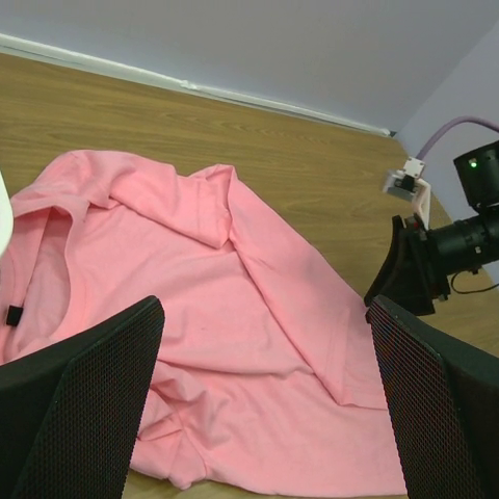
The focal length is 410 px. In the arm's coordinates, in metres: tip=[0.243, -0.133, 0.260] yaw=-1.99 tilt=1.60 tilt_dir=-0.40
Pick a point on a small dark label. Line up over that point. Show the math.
Small dark label: pixel (14, 313)
Where the gripper would land: (120, 462)
Offset right in the picture ~ -0.114 m
Offset up in the picture ~ 0.096 m
Picture right, in the arm's axes = (cos(yaw), sin(yaw)) = (cos(-1.99), sin(-1.99)) = (-0.407, -0.913)
Picture up, in the arm's axes = (-sin(yaw), cos(yaw)) = (0.913, -0.407)
Move = offset right * picture right + offset up * picture up = -0.114 * (-0.407, -0.913) + 0.096 * (0.913, -0.407) = (0.134, 0.065) m
Target = tip + move = (0.243, -0.133) + (0.134, 0.065) = (0.377, -0.068) m
Distance to move = sqrt(0.134**2 + 0.065**2) = 0.149 m
Lined up before moving (within 0.02 m)? 0.149 >= 0.02, so no
